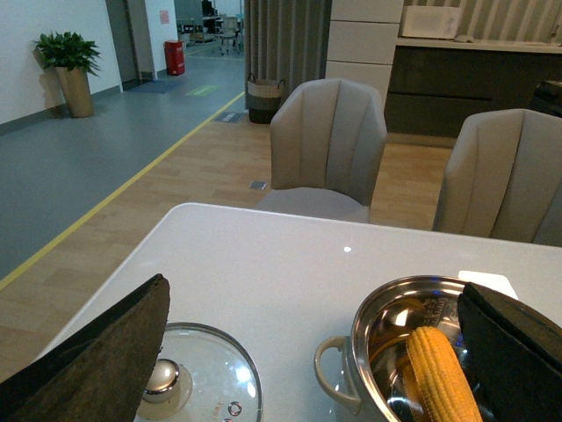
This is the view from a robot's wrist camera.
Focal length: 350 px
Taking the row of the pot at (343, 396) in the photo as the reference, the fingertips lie above it.
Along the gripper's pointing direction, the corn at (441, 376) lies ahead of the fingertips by 13 cm.
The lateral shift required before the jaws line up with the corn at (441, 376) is 14 cm to the right.
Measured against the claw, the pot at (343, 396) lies right.
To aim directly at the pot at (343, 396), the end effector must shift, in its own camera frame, down.
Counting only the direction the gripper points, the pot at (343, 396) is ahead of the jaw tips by 13 cm.
